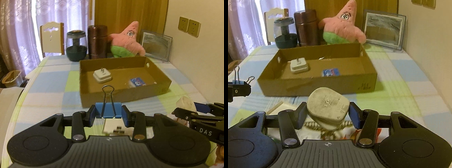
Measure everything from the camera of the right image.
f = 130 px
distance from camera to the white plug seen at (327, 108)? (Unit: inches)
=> I'd say 5.0 in.
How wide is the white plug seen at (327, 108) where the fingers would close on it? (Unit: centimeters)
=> The white plug seen at (327, 108): about 4.3 cm.
